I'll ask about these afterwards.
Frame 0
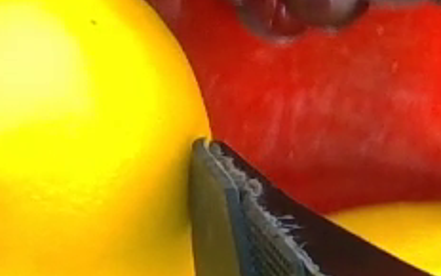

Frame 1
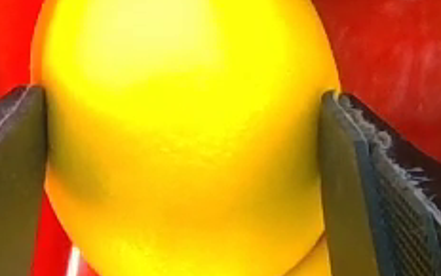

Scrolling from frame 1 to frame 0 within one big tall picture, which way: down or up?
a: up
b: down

a

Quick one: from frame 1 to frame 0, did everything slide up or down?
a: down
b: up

a

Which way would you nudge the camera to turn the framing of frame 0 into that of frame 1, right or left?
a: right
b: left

b

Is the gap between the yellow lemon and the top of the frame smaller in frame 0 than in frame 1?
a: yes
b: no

b

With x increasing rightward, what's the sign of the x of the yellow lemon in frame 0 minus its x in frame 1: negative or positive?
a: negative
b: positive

a

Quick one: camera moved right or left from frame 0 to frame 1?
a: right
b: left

b

